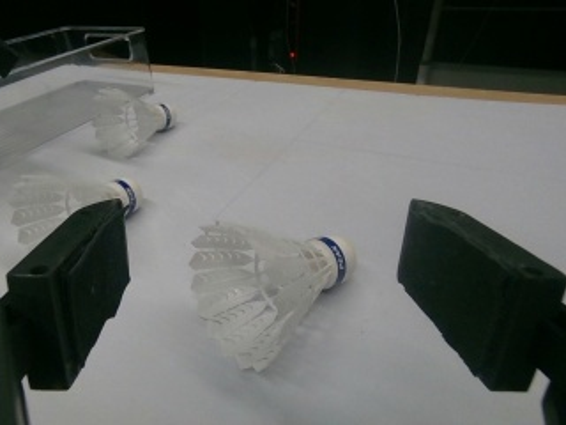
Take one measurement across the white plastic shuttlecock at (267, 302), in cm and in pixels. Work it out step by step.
Physical span ≈ 5.7 cm
Opposite edges: (258, 371), (276, 235)
Span in pixels = √((276 − 258)² + (371 − 235)²) = 137 px
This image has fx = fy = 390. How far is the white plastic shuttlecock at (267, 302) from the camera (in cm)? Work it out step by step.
Depth = focal length × physical span ÷ span in pixels = 390 × 5.7 ÷ 137 = 16.2 cm
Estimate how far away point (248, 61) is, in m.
1.50
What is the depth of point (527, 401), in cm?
14.6
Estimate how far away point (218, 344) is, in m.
0.18
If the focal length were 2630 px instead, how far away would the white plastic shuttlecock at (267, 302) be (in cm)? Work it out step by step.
Depth = focal length × physical span ÷ span in pixels = 2630 × 5.7 ÷ 137 = 109.4 cm
